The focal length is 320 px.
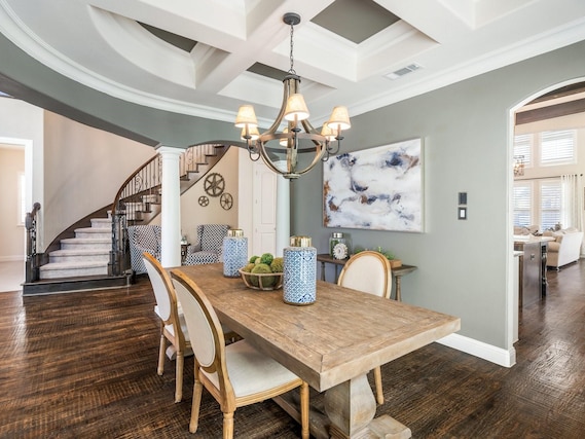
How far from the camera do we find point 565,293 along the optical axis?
4.97 m

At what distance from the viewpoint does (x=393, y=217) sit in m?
3.40

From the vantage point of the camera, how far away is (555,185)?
30.6 feet

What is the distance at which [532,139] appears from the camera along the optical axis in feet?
32.2

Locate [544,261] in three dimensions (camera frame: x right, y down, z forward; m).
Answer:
(3.88, 0.65, 4.99)

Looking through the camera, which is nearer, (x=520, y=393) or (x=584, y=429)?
(x=584, y=429)

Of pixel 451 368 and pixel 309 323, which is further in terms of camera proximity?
pixel 451 368

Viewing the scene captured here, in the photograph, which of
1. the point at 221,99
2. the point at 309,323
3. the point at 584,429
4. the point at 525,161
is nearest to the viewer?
the point at 309,323

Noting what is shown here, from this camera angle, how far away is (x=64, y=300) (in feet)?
14.6

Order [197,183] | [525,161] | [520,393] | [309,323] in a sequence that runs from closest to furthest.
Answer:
[309,323], [520,393], [197,183], [525,161]

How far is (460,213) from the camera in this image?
9.59ft

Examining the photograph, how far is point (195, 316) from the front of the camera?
1.47 metres

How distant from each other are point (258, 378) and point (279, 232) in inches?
128

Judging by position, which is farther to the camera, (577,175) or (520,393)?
(577,175)

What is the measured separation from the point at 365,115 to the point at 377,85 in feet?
1.72

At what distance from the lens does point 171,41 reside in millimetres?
2835

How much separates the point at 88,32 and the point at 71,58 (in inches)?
20.5

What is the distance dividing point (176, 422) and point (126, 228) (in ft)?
15.9

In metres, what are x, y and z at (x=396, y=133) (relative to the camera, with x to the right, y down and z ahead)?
(1.10, -0.92, 3.42)

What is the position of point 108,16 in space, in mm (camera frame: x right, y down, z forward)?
(-1359, -1494, 2339)

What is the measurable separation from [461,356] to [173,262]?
3.13 m

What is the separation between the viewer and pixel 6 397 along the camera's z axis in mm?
2137

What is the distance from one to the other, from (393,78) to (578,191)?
898 centimetres
